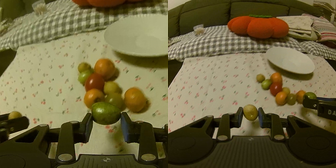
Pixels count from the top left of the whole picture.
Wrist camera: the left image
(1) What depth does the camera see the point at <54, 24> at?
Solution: It's roughly 48.4 cm from the lens.
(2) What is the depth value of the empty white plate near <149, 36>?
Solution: Estimated at 32.5 cm.
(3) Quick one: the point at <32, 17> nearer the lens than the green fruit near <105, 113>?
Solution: no
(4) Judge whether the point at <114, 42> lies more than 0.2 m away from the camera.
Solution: yes
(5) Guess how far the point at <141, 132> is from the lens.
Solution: Close to 7.9 cm.
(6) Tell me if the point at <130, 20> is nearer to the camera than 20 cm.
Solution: no
